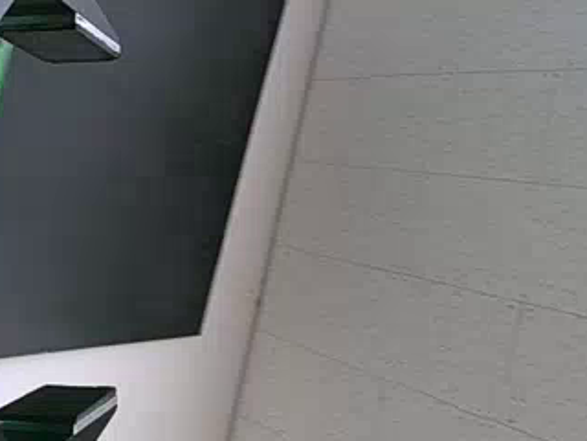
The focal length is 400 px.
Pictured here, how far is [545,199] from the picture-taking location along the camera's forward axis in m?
0.93

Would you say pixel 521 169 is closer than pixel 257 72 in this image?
Yes

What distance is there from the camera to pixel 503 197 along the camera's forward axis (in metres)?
0.98

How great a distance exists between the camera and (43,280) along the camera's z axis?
800mm

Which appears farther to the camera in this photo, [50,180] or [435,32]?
[435,32]

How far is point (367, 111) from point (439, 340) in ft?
2.36

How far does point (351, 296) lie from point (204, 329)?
445mm

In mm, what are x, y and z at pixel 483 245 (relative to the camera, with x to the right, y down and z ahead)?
(493, 64, 992)

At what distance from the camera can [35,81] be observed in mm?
730

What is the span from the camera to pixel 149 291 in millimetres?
995

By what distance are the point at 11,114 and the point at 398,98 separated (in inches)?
37.74

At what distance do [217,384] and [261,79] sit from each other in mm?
945

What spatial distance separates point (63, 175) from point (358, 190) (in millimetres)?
777

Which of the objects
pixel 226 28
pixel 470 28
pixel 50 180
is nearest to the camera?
pixel 50 180

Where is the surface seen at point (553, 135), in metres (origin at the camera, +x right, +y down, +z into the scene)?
(0.646, -0.212, 0.937)

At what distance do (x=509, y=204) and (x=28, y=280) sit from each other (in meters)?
1.08

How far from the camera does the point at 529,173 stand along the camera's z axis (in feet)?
3.13

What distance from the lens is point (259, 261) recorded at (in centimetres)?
134.1

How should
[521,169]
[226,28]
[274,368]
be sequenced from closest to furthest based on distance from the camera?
[521,169] → [226,28] → [274,368]

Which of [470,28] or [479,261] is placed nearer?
[479,261]

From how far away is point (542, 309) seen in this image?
89.4 centimetres

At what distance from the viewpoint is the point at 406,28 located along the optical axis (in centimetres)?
121.8

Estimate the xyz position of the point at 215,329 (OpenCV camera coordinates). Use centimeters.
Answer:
(-23.4, 33.3, 122.0)
